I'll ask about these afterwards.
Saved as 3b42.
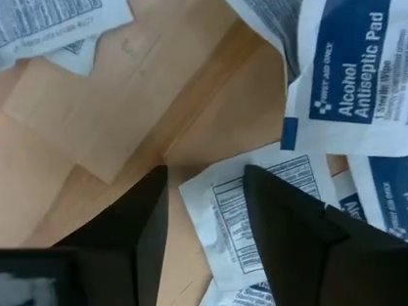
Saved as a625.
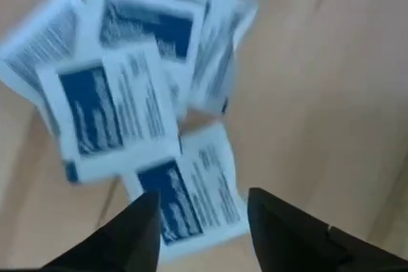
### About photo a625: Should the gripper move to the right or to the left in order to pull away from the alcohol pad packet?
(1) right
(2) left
1

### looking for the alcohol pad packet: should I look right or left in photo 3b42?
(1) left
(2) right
2

